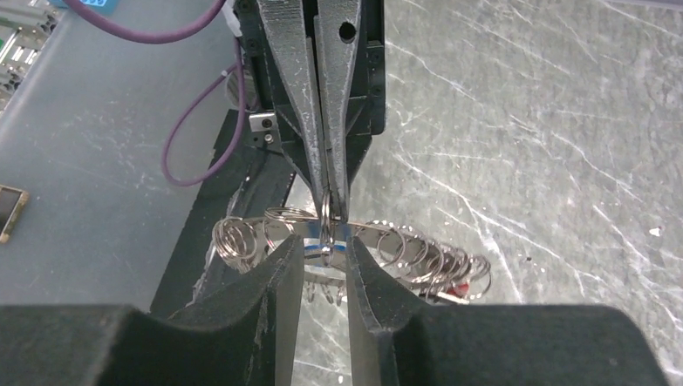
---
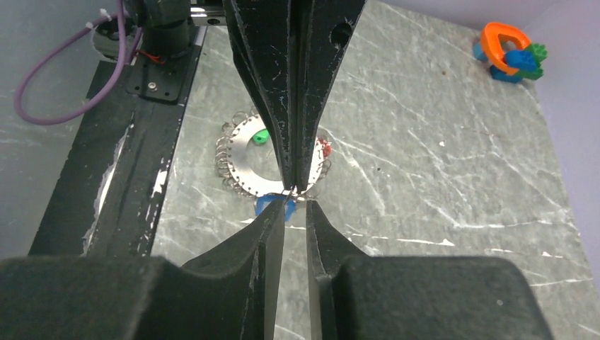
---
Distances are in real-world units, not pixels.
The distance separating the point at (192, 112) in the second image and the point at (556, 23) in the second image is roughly 79.0 centimeters.
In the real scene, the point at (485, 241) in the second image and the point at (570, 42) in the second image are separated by 48.1 centimeters, point to point.
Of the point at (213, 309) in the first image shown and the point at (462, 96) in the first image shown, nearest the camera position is the point at (213, 309) in the first image shown.
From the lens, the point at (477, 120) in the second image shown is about 59.7 centimeters away.
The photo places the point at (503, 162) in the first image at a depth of 48.3 centimeters.
